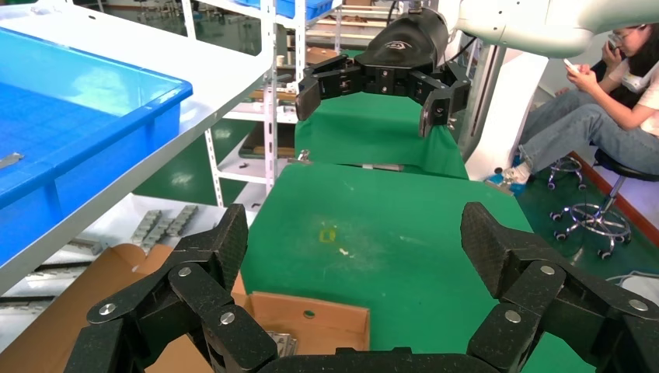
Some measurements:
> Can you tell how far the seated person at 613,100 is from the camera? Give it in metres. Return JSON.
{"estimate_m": 1.517}
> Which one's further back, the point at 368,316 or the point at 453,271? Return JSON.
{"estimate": "point at 453,271"}
